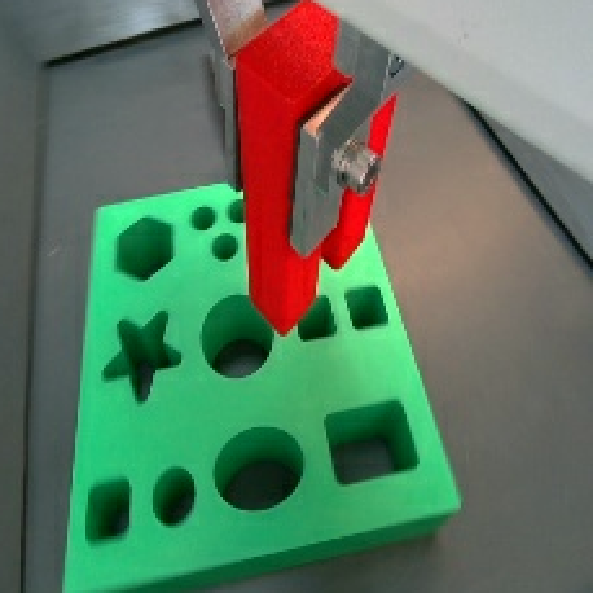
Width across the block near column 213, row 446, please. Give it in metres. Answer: 0.225 metres
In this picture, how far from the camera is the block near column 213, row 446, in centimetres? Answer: 25.6 centimetres
